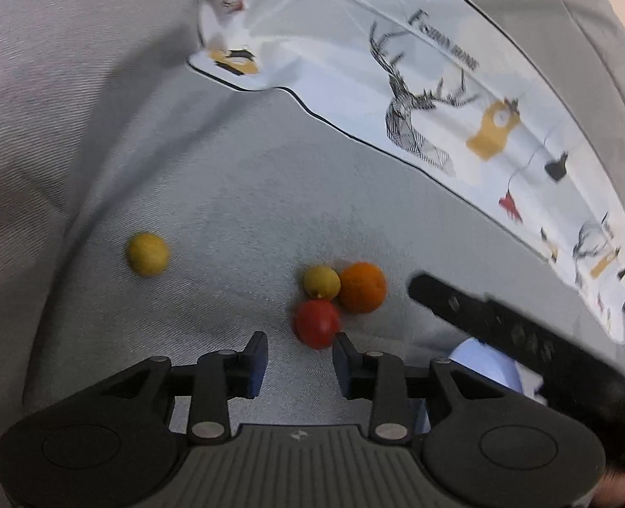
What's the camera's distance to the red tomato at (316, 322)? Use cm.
20.3
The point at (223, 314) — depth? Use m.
0.197
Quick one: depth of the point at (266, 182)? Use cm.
25.0
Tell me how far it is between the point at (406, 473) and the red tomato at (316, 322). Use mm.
158
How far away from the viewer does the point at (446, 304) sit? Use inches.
6.3
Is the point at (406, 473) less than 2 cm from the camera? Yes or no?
No
